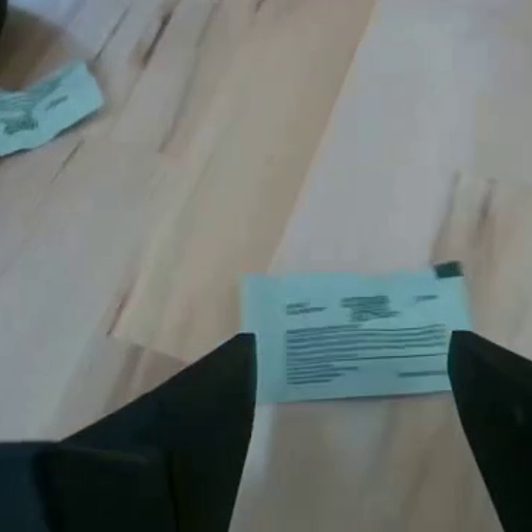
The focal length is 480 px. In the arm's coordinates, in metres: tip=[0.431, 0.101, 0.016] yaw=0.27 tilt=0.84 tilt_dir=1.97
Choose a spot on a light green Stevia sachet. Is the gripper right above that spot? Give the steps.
Light green Stevia sachet: pixel (355, 336)
Spot straight below the gripper: (361, 372)
Gap right in the picture ≈ -0.001 m
Gap up in the picture ≈ 0.010 m
Picture right, in the arm's axes = (cos(yaw), sin(yaw)) = (cos(0.27), sin(0.27)) = (0.964, 0.267)
Picture up, in the arm's axes = (-sin(yaw), cos(yaw)) = (-0.267, 0.964)
Move = gap right × picture right + gap up × picture up = -0.001 × (0.964, 0.267) + 0.010 × (-0.267, 0.964) = (-0.004, 0.009) m
Target = tip + move = (0.431, 0.101) + (-0.004, 0.009) = (0.427, 0.110) m
Distance to move = √((-0.004)² + 0.009²) = 0.010 m
Lined up (within 0.02 m)? 0.010 < 0.02, so yes
